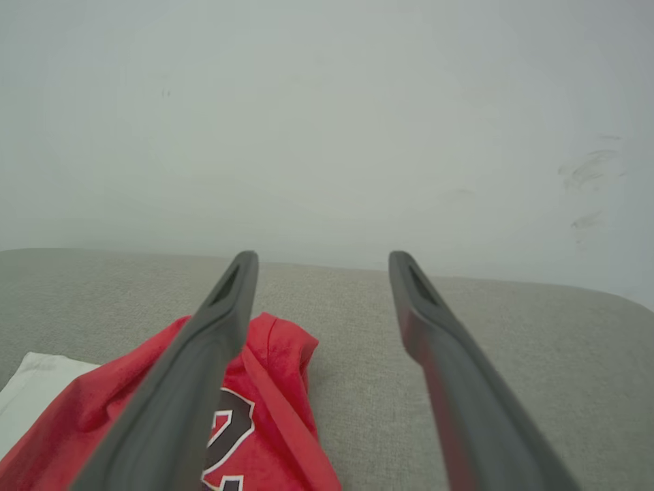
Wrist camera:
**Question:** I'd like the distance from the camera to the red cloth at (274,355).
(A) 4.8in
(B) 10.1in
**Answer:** (B)

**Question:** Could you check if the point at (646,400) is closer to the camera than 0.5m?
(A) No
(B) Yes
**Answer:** (B)

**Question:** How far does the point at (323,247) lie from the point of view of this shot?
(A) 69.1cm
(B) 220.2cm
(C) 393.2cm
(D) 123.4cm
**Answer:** (A)

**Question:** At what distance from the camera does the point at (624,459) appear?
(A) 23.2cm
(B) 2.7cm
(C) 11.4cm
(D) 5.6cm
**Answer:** (A)

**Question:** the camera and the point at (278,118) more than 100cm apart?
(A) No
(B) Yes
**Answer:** (A)

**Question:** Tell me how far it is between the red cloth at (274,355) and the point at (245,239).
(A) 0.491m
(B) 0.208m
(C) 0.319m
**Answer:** (A)

